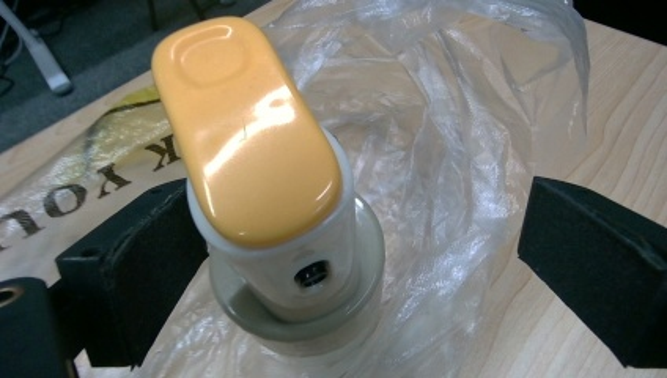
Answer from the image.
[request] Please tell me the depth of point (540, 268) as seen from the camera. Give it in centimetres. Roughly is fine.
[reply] 9 centimetres.
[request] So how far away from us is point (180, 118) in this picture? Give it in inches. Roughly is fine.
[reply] 3 inches.
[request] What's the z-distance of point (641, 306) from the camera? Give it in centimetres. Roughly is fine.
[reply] 6 centimetres.
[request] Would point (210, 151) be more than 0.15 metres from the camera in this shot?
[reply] Nope.
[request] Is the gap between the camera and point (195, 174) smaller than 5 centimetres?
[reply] Nope.
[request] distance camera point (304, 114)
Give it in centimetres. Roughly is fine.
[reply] 7 centimetres.
